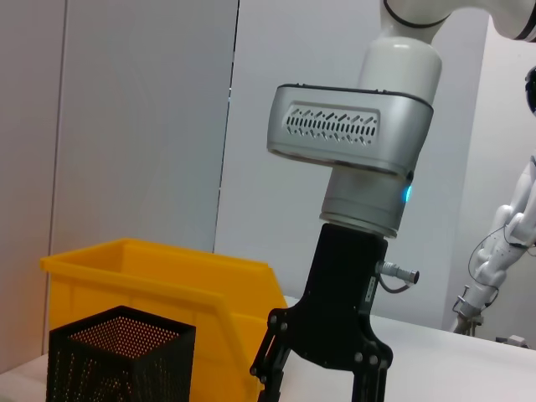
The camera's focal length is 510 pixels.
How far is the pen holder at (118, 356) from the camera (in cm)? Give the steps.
Actual size ~ 9.7 cm
Edge pixels: (48, 354), (193, 354)
Size in the image = 193 - 48 = 145 px
Distance = focal length * actual size / size in the image = 510 * 9.7 / 145 = 34.1 cm
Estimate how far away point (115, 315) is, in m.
0.398
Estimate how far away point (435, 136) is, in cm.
80.7
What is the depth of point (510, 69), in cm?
228.9
